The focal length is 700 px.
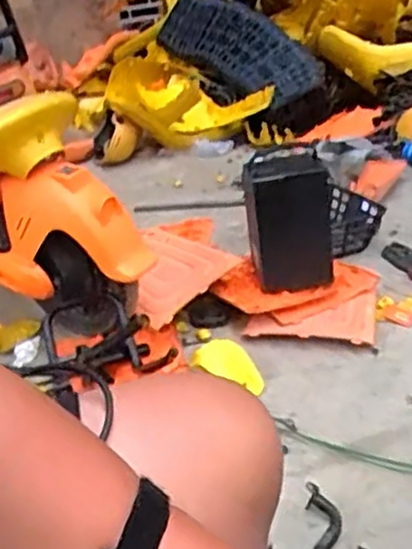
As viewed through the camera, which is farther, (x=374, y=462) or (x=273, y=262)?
(x=273, y=262)

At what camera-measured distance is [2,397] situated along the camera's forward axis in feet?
1.197

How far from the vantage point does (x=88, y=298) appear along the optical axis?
4.773 ft

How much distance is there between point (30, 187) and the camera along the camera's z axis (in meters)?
1.397

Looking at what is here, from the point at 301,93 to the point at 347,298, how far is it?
139.7 centimetres

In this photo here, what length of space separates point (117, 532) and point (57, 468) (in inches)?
1.73

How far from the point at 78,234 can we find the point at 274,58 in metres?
1.661

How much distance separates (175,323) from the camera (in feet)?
5.189

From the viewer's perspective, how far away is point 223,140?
2749 millimetres

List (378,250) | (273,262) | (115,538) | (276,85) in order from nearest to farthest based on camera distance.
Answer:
(115,538) < (273,262) < (378,250) < (276,85)

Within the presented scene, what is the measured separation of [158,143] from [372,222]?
1232mm

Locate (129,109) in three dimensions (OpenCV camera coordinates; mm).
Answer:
(-288, -625, 2609)

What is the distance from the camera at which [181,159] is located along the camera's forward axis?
9.114 ft

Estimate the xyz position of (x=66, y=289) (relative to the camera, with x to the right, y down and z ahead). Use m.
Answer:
(-0.293, 0.032, 1.451)

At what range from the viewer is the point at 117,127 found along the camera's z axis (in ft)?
9.455

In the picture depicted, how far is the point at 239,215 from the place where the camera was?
84.56 inches

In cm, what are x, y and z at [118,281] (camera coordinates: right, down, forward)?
(-18.0, 1.5, 142.4)

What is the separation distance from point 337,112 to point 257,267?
1332mm

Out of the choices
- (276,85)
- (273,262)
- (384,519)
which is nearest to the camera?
(384,519)

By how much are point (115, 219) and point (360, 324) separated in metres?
0.562

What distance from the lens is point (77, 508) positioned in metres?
0.356

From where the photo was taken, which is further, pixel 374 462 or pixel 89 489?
pixel 374 462

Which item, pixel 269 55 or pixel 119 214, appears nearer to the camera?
pixel 119 214
